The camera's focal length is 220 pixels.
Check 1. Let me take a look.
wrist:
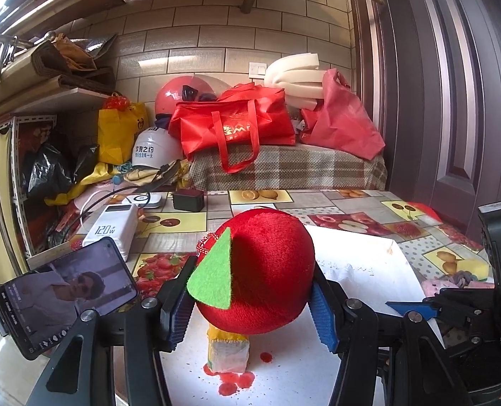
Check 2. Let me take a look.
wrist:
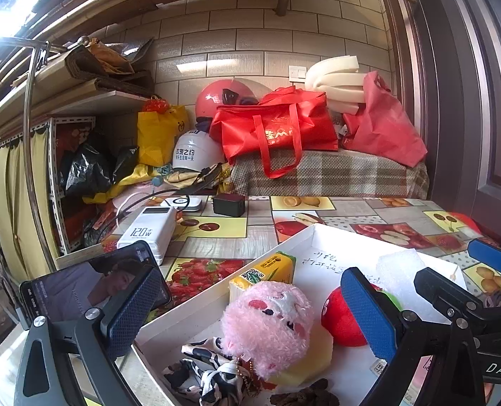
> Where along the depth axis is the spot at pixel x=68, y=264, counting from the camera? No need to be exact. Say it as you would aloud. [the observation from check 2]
one hundred fifty-one millimetres
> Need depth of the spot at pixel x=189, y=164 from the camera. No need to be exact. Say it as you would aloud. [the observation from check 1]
seven hundred twenty-six millimetres
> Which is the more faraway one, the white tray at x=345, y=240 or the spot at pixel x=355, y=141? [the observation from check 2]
the spot at pixel x=355, y=141
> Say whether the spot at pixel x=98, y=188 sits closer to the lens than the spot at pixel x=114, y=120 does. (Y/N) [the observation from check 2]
Y
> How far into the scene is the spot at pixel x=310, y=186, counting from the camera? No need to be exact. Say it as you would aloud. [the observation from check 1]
seven hundred fifty-three millimetres
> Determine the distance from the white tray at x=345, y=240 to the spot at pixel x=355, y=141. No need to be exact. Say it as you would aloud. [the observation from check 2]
five hundred fifty-two millimetres
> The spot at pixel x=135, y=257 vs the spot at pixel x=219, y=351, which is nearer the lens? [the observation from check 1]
the spot at pixel x=219, y=351
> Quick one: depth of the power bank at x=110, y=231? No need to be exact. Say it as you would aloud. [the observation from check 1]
two hundred seventy-three millimetres
